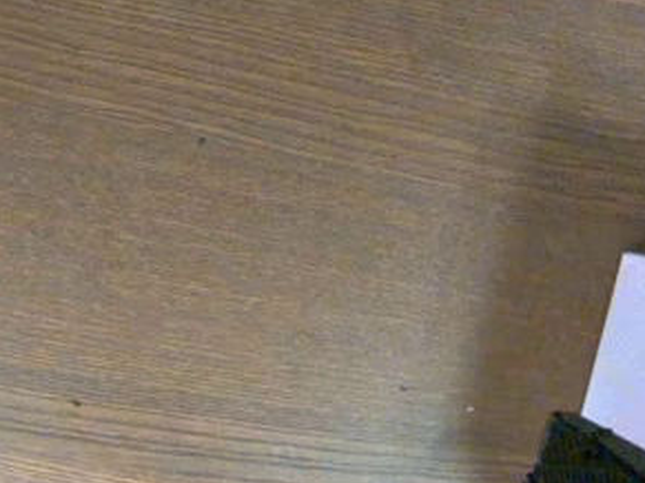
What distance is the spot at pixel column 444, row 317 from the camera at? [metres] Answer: That's 0.380 m.
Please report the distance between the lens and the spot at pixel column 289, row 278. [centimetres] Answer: It's about 36.3 cm away.
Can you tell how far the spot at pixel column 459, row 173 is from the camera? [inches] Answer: Its depth is about 14.7 in.
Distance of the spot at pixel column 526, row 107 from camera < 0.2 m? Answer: No.
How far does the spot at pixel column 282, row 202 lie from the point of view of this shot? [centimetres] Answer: The spot at pixel column 282, row 202 sits about 35.8 cm away.
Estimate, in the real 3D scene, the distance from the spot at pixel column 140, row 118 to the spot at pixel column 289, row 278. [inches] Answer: approx 4.2 in
